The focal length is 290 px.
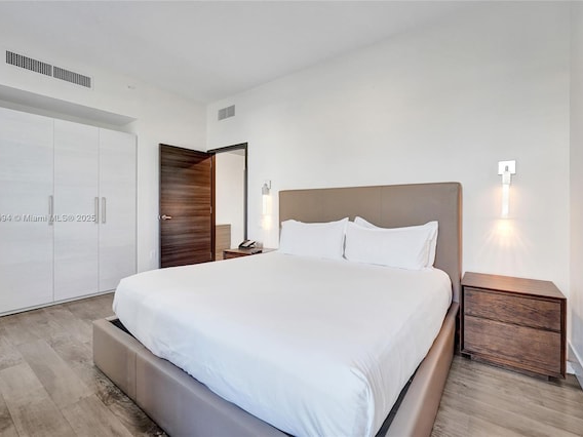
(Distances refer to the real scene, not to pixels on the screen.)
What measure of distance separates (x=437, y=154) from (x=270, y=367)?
8.09ft

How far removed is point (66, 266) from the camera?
3.49 metres

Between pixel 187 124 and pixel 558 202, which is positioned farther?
pixel 187 124

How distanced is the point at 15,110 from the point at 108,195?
1.31 m

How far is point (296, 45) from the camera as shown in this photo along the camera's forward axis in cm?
313

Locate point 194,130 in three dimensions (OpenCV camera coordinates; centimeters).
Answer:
(-159, -144, 476)

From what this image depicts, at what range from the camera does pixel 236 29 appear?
2856mm

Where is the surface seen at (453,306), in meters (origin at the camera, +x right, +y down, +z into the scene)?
(1.33, 0.72, 2.38)

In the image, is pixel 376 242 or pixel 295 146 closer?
pixel 376 242

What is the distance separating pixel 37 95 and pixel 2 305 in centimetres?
231

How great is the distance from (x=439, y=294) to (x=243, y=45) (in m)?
3.07

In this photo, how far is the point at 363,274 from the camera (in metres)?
2.19

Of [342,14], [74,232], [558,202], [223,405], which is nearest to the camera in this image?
[223,405]

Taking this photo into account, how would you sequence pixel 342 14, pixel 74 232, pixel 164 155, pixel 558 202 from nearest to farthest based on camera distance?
1. pixel 558 202
2. pixel 342 14
3. pixel 74 232
4. pixel 164 155

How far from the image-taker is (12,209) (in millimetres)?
3091

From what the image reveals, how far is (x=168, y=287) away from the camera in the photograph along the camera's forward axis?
1739 mm

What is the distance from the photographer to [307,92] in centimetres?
360

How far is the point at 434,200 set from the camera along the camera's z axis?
8.55ft

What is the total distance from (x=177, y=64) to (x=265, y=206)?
208 centimetres

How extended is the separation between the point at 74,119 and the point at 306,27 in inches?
134

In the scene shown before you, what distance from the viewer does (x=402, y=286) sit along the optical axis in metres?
1.86

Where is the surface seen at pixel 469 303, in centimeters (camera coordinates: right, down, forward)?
(130, 62, 211)

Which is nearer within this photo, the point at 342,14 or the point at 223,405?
the point at 223,405
